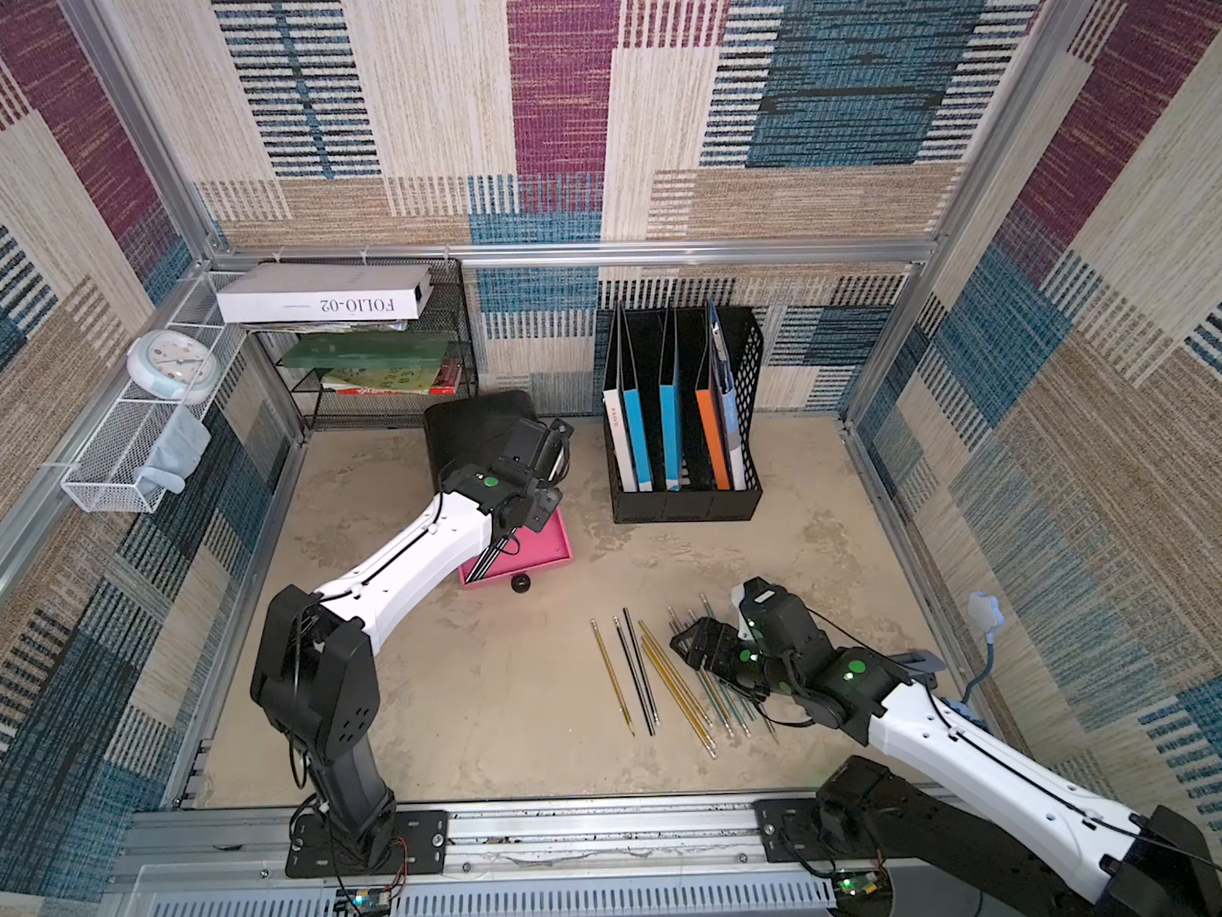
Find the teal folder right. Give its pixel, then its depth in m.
(670, 389), 0.842 m
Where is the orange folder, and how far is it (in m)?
(704, 397), 0.867 m
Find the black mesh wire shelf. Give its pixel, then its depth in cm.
(333, 374), 101.6 cm
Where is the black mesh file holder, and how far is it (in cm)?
(741, 325), 105.2 cm
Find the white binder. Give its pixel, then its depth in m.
(616, 418), 0.882 m
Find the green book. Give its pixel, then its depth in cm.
(415, 348), 104.5 cm
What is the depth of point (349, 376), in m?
1.021
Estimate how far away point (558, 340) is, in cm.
112.5
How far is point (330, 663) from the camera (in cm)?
44.8
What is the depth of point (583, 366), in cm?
117.3
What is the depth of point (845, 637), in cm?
74.5
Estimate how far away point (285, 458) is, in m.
1.237
